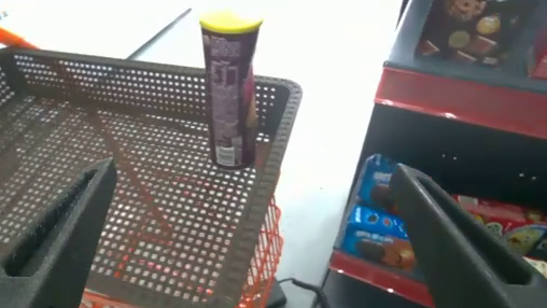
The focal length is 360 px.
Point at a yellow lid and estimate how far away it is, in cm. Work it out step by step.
Position in the image: (221, 22)
Edge pixels: (199, 22), (262, 22)
Size in the image = 262 - 199 = 63 px
Physical size ≈ 5.9 cm
Distance from the camera = focal length × physical size / size in the image = 360 × 5.9 / 63 = 33.7 cm
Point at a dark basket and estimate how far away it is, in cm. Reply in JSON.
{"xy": [58, 110], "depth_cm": 59.7}
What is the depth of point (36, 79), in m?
0.607
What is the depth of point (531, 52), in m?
0.366
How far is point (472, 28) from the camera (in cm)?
36.5
